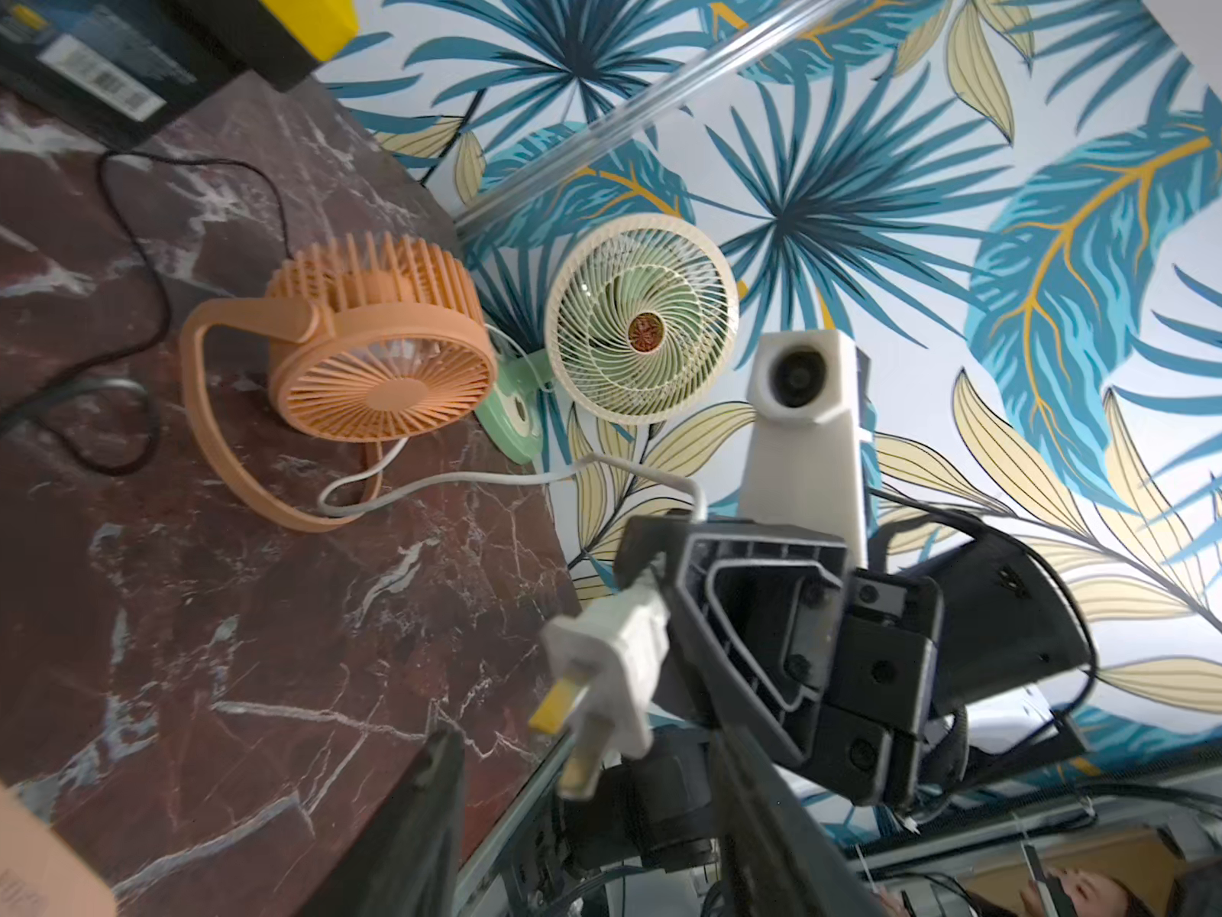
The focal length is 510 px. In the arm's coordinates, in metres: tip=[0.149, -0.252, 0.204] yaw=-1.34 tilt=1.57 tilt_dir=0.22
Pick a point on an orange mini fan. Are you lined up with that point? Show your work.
Orange mini fan: at (377, 350)
Going straight down, the gripper lands: left of the picture
Offset right in the picture ≈ -0.058 m, after correcting for the viewing angle (in raw pixels, the point is right of the landing spot)
Offset up in the picture ≈ 0.210 m
Picture right, in the arm's axes = (cos(yaw), sin(yaw)) = (cos(-1.34), sin(-1.34)) = (0.229, -0.973)
Picture up, in the arm's axes = (-sin(yaw), cos(yaw)) = (0.973, 0.229)
Move = offset right × picture right + offset up × picture up = -0.058 × (0.229, -0.973) + 0.210 × (0.973, 0.229) = (0.191, 0.105) m
New position = tip + move = (0.149, -0.252) + (0.191, 0.105) = (0.340, -0.147) m
Distance to move = √(0.191² + 0.105²) = 0.218 m
Lined up (within 0.02 m)? 0.218 ≥ 0.02, so no
